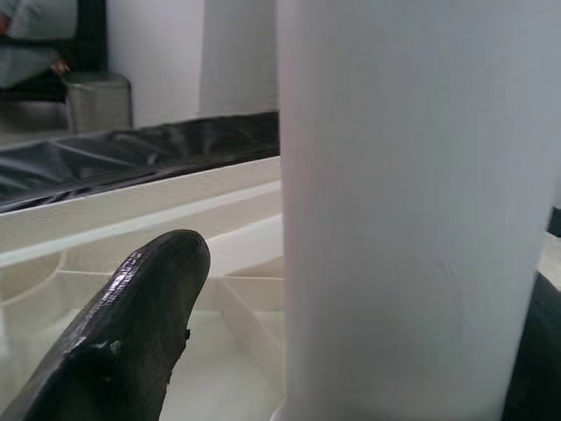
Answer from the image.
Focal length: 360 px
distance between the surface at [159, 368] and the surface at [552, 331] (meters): 0.07
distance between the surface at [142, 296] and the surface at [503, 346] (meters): 0.06
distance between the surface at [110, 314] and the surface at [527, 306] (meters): 0.07
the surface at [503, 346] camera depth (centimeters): 6
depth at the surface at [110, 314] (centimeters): 6
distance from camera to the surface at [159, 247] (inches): 3
